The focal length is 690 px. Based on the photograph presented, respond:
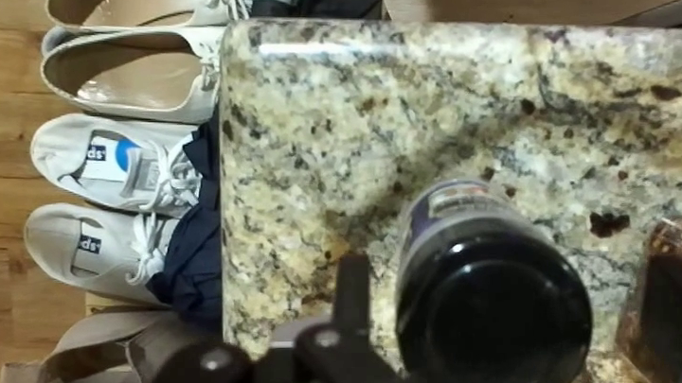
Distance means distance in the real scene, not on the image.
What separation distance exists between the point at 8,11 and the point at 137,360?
2.492ft

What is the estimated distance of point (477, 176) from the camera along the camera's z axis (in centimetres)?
25.5

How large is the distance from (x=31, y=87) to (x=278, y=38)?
991 mm

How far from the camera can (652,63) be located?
0.243 metres

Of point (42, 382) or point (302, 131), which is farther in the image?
point (42, 382)

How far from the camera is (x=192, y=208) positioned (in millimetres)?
605

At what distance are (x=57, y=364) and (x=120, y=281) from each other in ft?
0.286

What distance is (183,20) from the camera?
0.624 m

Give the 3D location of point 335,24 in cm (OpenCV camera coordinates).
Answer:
(-0.2, -6.2, 26.0)

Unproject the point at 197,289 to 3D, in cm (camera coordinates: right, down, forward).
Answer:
(-12.0, 8.3, 59.1)

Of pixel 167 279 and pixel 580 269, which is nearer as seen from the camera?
pixel 580 269

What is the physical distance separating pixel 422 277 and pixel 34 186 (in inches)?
44.22

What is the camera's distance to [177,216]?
2.039 ft

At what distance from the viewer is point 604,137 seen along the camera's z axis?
248 mm

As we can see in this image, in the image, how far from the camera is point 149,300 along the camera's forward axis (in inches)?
25.66

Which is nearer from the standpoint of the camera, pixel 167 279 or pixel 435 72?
pixel 435 72

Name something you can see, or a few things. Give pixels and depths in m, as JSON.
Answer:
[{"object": "granite counter", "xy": [383, 92], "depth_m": 0.254}]

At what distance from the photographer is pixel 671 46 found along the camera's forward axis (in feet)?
0.794
